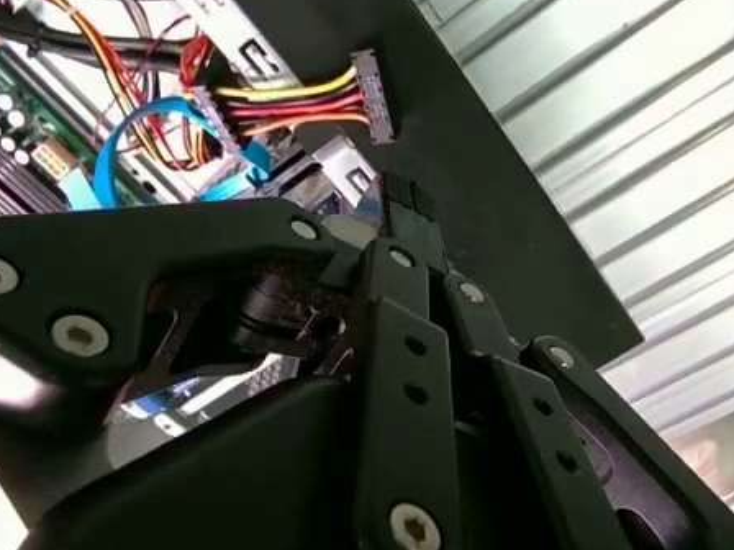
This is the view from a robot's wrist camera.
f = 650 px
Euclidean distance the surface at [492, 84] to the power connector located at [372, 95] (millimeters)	212
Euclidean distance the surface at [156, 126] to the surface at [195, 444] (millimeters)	239
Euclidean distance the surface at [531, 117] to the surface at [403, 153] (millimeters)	202
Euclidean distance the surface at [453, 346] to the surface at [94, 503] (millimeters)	70
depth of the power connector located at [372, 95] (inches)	6.4
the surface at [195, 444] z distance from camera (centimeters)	7.2
